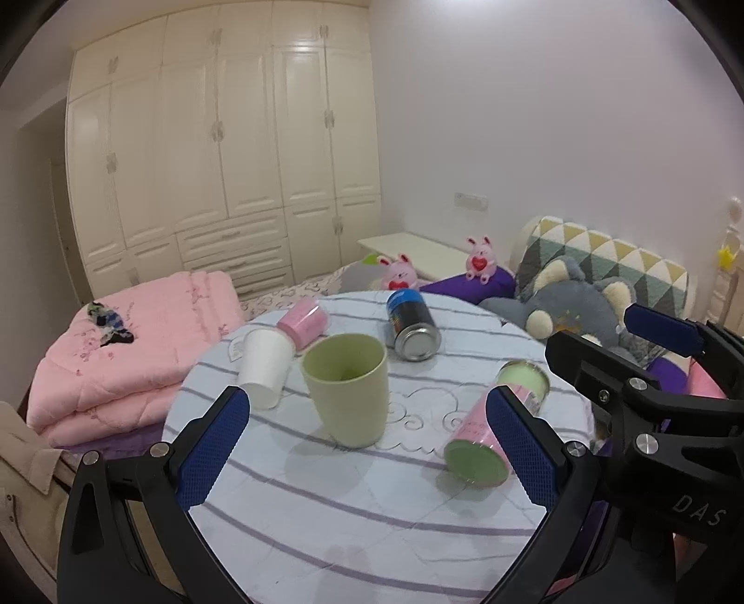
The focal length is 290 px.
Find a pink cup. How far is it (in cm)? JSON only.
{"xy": [306, 319], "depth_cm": 42.1}
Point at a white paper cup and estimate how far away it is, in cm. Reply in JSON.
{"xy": [267, 349], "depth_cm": 33.8}
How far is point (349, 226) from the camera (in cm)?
217.0
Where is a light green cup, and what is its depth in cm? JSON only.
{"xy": [344, 370], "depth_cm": 29.6}
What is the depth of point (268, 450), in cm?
26.4
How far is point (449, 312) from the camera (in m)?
0.500
